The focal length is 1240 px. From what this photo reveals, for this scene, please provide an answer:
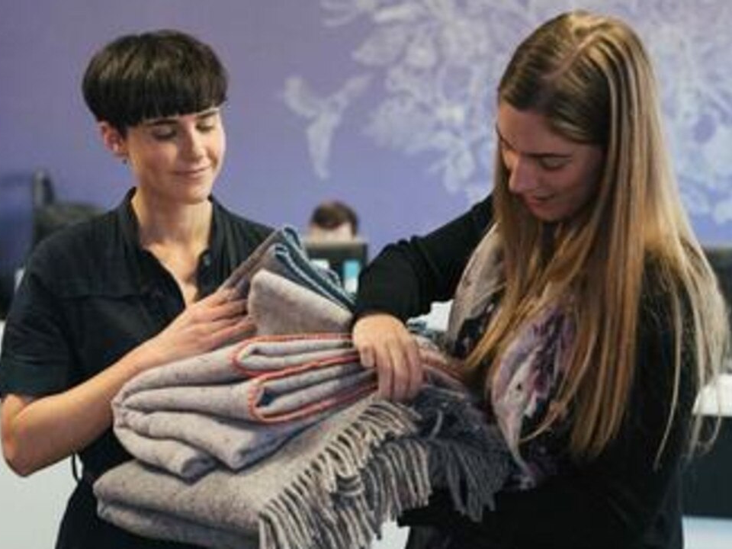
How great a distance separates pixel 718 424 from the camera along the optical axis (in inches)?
55.0

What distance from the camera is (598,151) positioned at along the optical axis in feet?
3.55

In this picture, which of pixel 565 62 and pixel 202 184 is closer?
pixel 565 62

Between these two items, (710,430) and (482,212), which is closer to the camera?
(482,212)

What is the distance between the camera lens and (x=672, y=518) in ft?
3.79

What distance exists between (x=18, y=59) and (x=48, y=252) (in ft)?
16.6

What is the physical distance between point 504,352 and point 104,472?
0.44m

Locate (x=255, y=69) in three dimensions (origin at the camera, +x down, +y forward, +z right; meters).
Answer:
(-0.99, 5.98, -0.53)

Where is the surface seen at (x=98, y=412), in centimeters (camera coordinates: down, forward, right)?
(14, 124, -27)

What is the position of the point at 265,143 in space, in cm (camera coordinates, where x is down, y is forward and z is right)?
(-63, 601, -49)

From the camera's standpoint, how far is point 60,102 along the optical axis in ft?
20.0

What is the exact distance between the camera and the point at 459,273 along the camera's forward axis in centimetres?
132

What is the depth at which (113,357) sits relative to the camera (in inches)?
52.3

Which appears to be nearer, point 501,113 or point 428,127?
point 501,113

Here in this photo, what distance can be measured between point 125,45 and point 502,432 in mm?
591

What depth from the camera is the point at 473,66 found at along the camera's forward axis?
588cm

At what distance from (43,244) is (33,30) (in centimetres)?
503

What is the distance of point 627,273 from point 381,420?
0.25 meters

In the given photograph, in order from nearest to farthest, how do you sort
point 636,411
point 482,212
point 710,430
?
point 636,411 < point 482,212 < point 710,430

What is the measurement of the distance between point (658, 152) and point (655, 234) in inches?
2.8

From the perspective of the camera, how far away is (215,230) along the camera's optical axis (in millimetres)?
1418

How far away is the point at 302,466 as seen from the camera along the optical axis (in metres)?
1.06

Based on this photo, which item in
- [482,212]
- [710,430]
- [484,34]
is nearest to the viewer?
[482,212]
